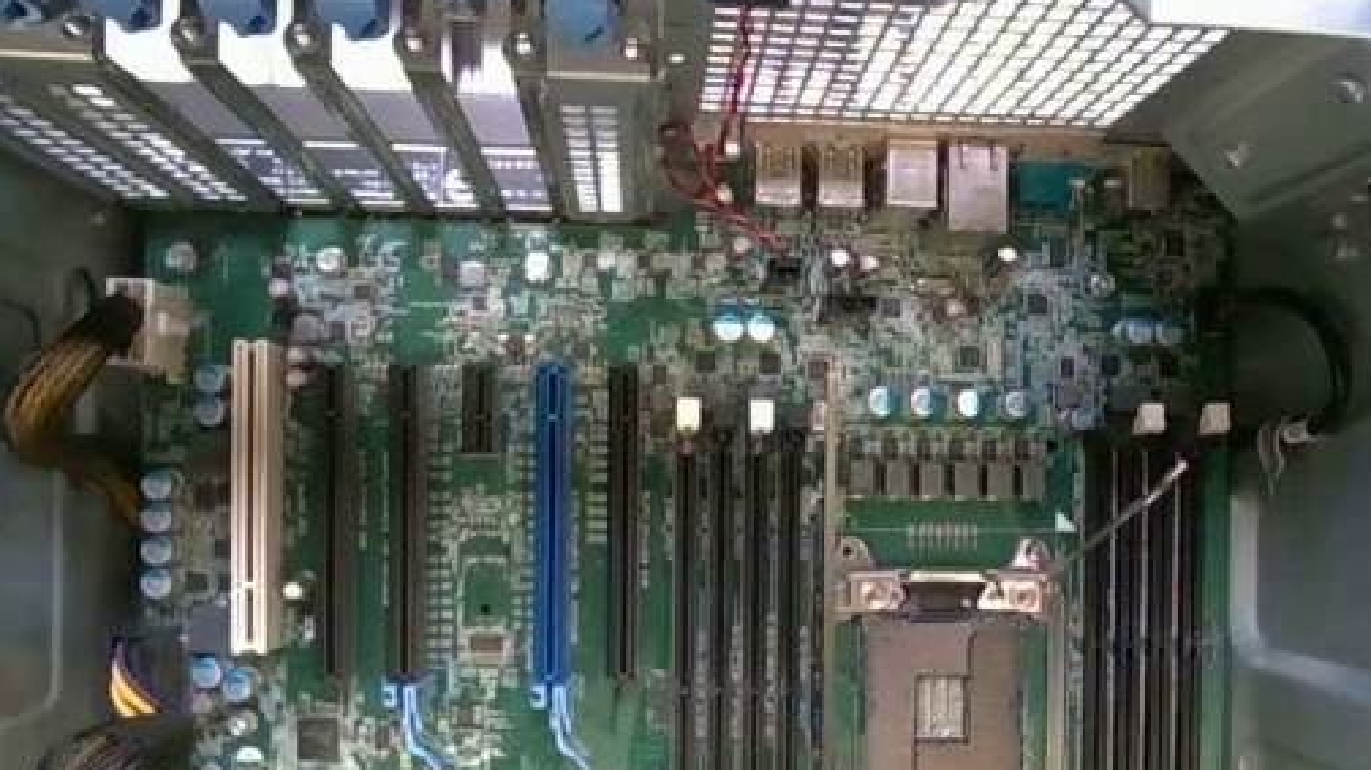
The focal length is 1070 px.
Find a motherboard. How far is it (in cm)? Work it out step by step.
Pixel: (564, 548)
Edge pixels: (146, 638), (1221, 576)
Size in pixels = √((1221 − 146)² + (638 − 576)²) = 1077 px
Real size ≈ 31.1 cm
Distance = focal length × real size ÷ size in pixels = 1070 × 31.1 ÷ 1077 = 30.9 cm
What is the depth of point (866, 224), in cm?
31.8
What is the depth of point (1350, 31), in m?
0.190
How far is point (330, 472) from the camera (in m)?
0.297
